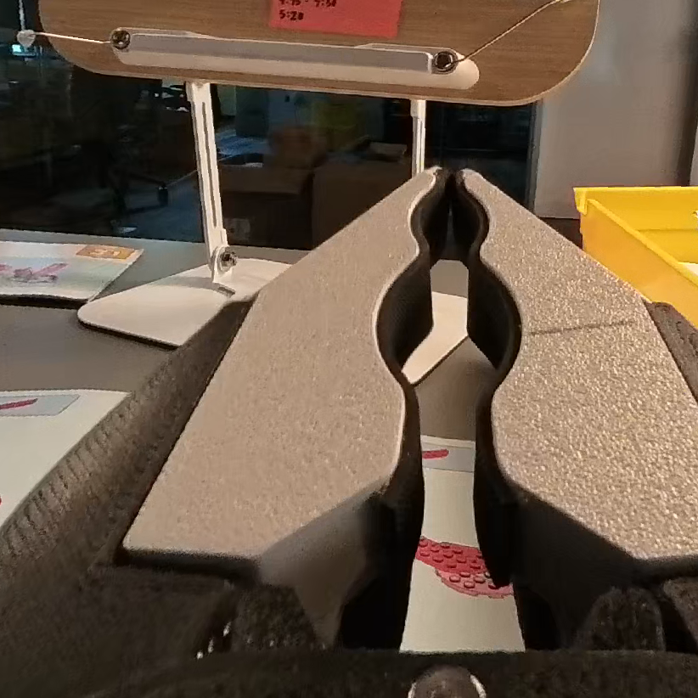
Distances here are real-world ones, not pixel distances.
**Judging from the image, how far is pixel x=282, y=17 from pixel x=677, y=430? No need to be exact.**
38cm

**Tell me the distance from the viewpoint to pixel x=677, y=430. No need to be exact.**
7cm

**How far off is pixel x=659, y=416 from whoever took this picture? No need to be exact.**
8cm

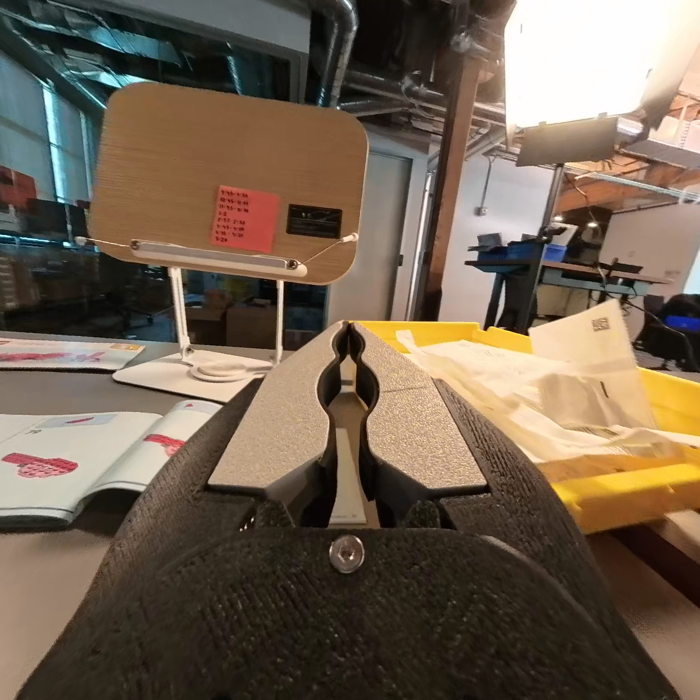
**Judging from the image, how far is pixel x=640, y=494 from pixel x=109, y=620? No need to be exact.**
26cm

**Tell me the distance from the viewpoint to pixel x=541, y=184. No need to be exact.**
483cm

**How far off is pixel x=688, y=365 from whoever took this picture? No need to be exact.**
248cm

